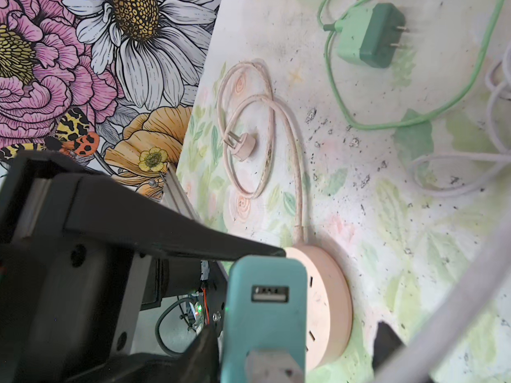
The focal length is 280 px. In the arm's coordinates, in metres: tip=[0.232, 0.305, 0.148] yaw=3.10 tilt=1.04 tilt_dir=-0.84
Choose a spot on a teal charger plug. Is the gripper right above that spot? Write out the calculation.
Teal charger plug: pixel (266, 294)
Spot straight below the gripper: (292, 339)
Offset right in the image ≈ 0.001 m
Offset up in the image ≈ 0.015 m
Image right, in the arm's axes = (cos(yaw), sin(yaw)) = (cos(3.10), sin(3.10)) = (-0.999, 0.042)
Image up, in the arm's axes = (-sin(yaw), cos(yaw)) = (-0.042, -0.999)
Move = offset right × image right + offset up × image up = 0.001 × (-0.999, 0.042) + 0.015 × (-0.042, -0.999) = (-0.002, -0.015) m
New position = tip + move = (0.232, 0.305) + (-0.002, -0.015) = (0.230, 0.290) m
Length of the move = √((-0.002)² + (-0.015)²) = 0.015 m
Lined up (within 0.02 m)? 0.015 < 0.02, so yes
